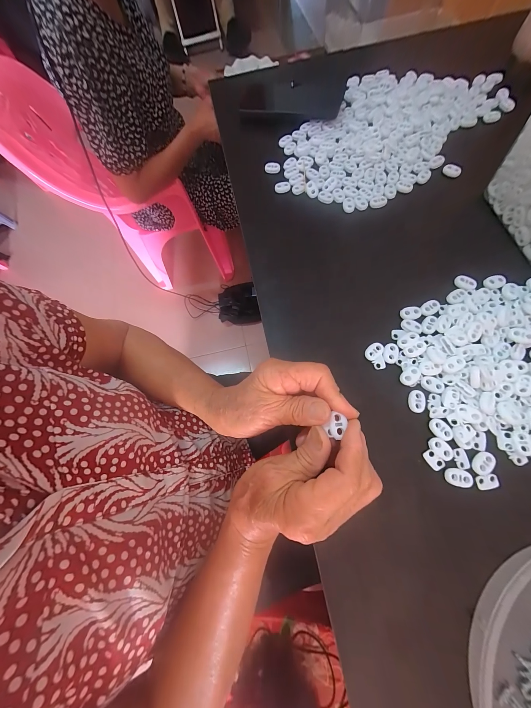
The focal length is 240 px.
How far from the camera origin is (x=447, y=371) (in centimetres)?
24.8

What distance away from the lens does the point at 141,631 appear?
171 mm

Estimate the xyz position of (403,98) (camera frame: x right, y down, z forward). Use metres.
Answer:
(0.210, -0.390, 0.368)

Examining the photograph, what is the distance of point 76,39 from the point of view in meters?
0.46

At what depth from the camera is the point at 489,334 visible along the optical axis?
0.842ft

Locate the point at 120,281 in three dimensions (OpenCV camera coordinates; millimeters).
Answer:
(-1271, -634, 2111)

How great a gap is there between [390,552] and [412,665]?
7.3cm

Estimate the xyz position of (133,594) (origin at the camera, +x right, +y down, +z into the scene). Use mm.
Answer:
(-93, 170, 171)

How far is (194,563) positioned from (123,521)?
0.11 m

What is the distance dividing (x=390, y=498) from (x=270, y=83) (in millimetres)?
665

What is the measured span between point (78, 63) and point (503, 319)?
2.778ft

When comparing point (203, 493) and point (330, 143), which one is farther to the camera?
point (330, 143)

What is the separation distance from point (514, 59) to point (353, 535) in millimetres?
722

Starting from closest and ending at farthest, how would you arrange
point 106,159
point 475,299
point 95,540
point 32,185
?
point 95,540 < point 475,299 < point 106,159 < point 32,185

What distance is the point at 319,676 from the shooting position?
1.407 ft

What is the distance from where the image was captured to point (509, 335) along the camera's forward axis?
257 mm

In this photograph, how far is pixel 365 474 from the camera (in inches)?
6.68

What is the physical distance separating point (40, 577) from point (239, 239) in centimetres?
105.6

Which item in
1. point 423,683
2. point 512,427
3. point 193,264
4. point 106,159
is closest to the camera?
point 423,683

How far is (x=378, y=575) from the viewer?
8.33 inches

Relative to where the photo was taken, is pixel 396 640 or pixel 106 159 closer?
pixel 396 640

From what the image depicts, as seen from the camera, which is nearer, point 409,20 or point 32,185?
point 409,20

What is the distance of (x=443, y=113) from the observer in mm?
362
